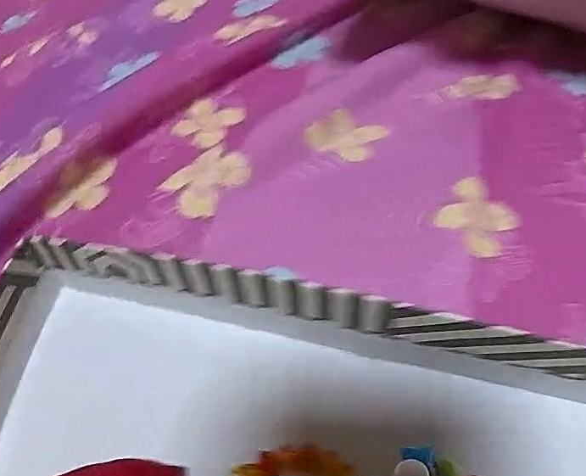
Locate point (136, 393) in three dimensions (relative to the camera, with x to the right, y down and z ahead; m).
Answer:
(-0.061, 0.054, 0.184)

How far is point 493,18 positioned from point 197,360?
30.0 cm

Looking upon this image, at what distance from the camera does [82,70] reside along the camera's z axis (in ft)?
1.116

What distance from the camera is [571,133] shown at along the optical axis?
0.860 ft

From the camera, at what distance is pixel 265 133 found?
0.249m

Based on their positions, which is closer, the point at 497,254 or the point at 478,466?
the point at 478,466

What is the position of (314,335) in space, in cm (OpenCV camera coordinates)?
(0.7, 3.5, 18.4)

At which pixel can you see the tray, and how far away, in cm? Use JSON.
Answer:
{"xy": [315, 308], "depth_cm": 17.1}

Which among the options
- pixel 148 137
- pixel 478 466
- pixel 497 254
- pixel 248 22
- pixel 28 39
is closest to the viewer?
pixel 478 466

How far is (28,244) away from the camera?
0.193m

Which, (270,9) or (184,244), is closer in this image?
(184,244)

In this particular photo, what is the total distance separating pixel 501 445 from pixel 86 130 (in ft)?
0.804

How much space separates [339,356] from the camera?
0.184m

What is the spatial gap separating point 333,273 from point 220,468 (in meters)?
0.089

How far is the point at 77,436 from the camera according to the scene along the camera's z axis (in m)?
0.176

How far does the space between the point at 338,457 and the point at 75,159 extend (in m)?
0.194

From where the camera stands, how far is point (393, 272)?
20.9cm

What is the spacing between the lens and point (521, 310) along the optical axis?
19.6cm
